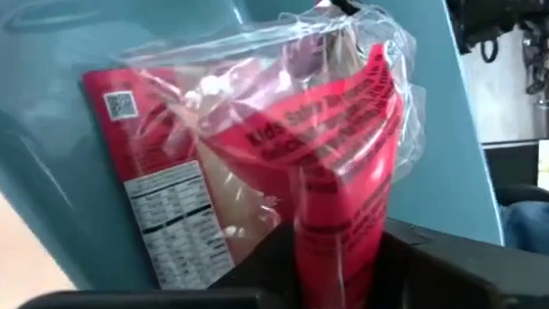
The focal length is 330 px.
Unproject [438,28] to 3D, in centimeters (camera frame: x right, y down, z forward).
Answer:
(8.4, -6.5, 16.7)

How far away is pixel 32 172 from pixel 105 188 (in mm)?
29

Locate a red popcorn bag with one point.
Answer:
[341,152]

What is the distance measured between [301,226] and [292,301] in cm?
1.5

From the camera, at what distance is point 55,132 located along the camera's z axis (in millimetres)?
153

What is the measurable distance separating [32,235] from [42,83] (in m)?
0.07

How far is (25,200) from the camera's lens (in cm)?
14.7

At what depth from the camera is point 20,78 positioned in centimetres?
14.9

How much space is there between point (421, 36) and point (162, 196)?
0.497 feet

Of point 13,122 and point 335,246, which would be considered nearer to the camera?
point 335,246

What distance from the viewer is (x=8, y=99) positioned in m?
0.15

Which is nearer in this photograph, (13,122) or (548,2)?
(13,122)

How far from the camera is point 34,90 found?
0.15 meters

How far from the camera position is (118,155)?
14.6cm

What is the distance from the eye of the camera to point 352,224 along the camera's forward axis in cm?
6.5

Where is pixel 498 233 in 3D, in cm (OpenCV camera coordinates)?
(12.9, 4.5, 18.0)

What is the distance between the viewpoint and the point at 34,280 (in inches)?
5.84

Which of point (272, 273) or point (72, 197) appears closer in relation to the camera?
point (272, 273)
